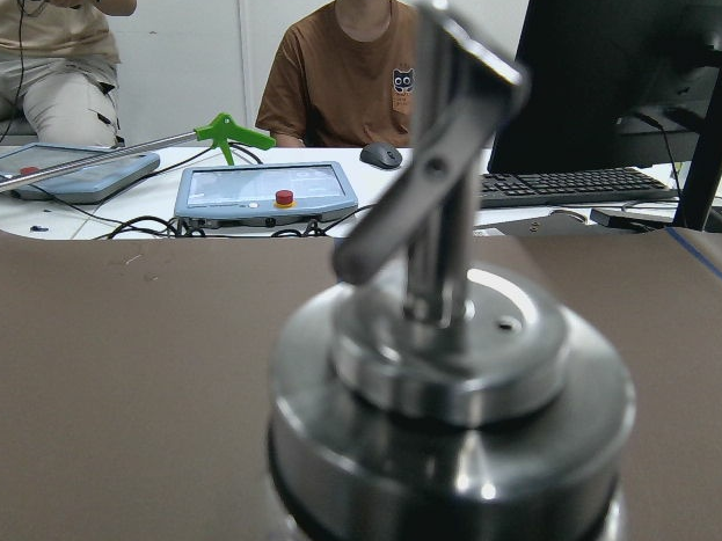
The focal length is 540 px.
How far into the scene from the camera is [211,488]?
0.315 metres

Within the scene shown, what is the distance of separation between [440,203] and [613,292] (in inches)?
17.78

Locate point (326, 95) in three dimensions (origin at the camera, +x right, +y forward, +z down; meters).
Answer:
(-0.092, 1.420, -0.464)

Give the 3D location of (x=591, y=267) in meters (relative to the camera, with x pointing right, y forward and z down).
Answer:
(0.244, 0.567, -0.004)

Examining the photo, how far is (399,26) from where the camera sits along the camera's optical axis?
1406 millimetres

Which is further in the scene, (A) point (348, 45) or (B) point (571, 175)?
(A) point (348, 45)

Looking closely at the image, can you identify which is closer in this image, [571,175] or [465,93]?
[465,93]

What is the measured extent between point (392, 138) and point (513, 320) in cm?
136.4

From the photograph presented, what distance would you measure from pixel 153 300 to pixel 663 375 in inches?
17.00

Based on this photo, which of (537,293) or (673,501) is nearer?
(537,293)

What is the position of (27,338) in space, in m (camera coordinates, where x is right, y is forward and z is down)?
(-0.268, 0.430, 0.055)

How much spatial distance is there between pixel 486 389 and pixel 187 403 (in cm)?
29.1

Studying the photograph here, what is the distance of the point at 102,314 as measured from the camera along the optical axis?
1.516 feet

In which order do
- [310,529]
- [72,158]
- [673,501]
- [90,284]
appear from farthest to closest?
1. [72,158]
2. [90,284]
3. [673,501]
4. [310,529]

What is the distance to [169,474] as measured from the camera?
0.322 metres

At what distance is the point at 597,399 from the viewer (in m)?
0.150

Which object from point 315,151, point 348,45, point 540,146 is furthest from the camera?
point 348,45

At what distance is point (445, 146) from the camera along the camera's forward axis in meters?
0.131

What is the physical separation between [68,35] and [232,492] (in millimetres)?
1506

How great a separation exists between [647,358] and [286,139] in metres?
1.166

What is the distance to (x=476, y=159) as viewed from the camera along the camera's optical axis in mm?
134

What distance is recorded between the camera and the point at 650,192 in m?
1.014

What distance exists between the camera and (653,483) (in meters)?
0.328
